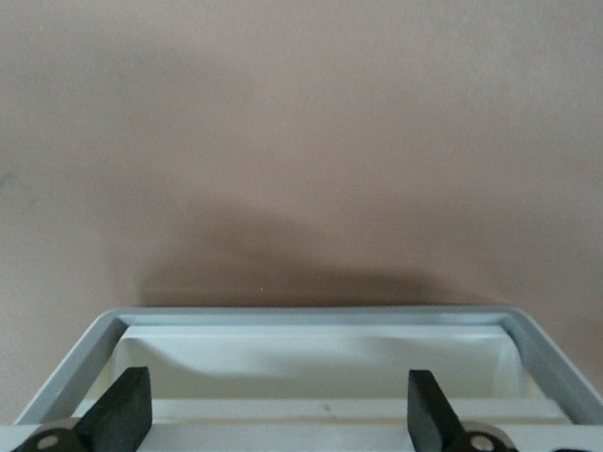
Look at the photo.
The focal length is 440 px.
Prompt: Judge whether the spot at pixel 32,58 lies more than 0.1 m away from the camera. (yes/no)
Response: Yes

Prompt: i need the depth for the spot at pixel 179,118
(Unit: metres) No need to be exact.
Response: 0.26 m

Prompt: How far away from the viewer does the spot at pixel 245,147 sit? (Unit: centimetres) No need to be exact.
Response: 26 cm

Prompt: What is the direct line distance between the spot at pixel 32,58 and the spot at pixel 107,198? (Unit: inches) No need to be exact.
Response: 4 in

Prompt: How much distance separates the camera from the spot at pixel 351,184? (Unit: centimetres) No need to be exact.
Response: 27 cm

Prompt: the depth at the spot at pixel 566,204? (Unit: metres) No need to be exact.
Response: 0.27 m

